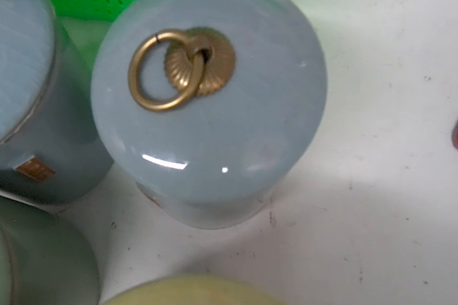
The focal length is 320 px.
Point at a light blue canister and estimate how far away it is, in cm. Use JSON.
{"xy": [209, 144], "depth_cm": 9.9}
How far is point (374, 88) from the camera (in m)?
0.19
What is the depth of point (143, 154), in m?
0.10
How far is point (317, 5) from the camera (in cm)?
20.6
